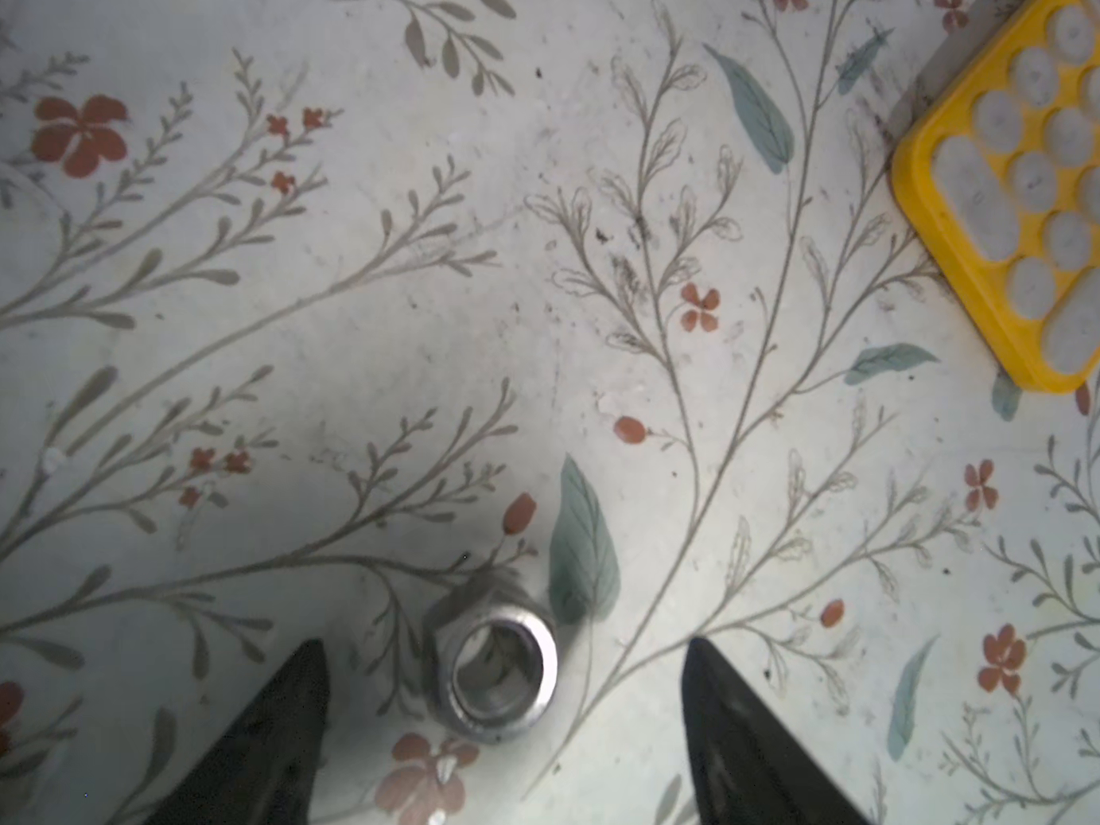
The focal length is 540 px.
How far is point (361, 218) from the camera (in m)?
0.11
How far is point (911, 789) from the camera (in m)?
0.14
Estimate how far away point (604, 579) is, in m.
0.12
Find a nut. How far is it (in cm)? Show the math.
Pixel: (489, 637)
Endpoints: (424, 657), (557, 657)
Apparent size = 557 - 424 = 133 px
Real size ≈ 2.5 cm
Distance from the camera = focal length * real size / apparent size = 540 * 2.5 / 133 = 10.2 cm
